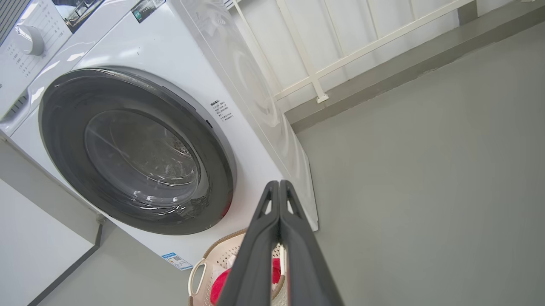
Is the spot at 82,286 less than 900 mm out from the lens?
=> No
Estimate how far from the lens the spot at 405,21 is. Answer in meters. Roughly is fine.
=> About 1.17 m
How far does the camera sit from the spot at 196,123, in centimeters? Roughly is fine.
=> About 41 cm
